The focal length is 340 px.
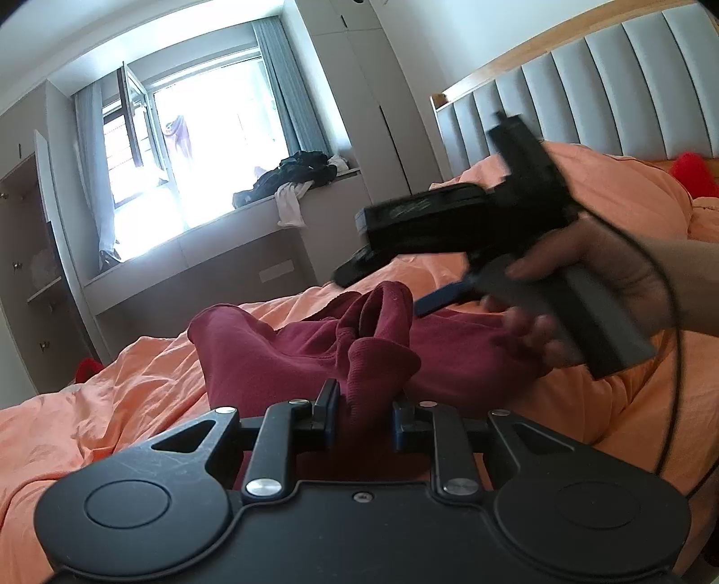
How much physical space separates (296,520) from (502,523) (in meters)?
0.039

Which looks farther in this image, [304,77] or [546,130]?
[304,77]

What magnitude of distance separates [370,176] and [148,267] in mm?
1419

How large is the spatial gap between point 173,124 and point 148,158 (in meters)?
0.724

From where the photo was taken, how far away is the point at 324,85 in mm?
1806

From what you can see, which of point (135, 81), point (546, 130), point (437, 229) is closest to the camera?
point (437, 229)

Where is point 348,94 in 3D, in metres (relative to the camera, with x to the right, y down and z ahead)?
(-0.121, -1.339, 1.798)

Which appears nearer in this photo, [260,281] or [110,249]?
[110,249]

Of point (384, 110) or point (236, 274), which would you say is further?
point (236, 274)

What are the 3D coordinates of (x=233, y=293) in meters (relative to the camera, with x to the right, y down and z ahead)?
(-0.953, -0.106, 2.248)

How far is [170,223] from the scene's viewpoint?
2153 millimetres

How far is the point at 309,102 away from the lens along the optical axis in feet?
6.927

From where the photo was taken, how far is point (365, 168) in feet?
6.274

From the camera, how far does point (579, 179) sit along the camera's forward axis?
493mm

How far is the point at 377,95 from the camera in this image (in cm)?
185.2

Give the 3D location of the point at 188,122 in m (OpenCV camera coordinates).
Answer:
(-1.509, -1.559, 2.211)

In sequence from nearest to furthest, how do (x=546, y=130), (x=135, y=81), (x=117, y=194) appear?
(x=546, y=130) → (x=135, y=81) → (x=117, y=194)

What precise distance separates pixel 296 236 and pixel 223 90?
5.359 feet

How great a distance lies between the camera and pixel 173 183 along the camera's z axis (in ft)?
6.824

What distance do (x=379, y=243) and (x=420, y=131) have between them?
213.1 centimetres

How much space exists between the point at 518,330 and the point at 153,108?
2.939 metres

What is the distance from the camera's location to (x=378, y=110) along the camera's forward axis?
6.148 ft

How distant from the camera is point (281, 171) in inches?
70.93
